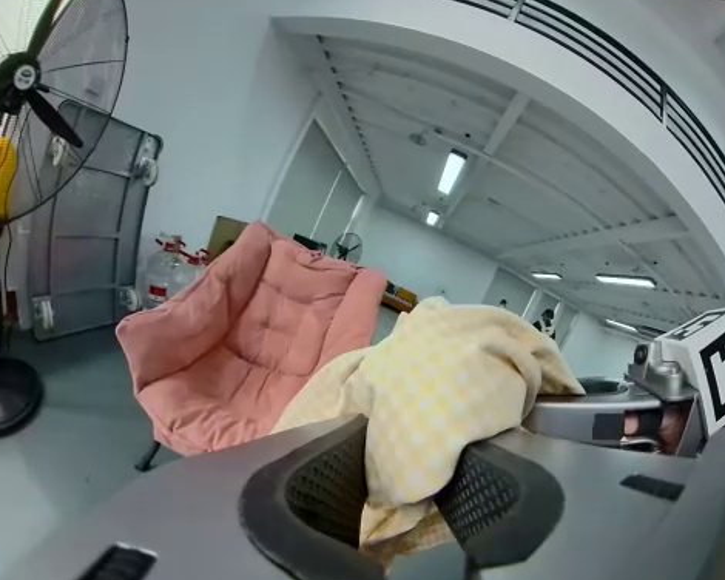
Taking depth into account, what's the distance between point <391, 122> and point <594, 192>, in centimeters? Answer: 269 cm
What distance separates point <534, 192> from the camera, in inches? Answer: 101 in
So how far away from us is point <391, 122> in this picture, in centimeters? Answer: 281 cm
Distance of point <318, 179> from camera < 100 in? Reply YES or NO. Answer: NO
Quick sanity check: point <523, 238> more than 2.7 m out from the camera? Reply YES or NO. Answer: YES
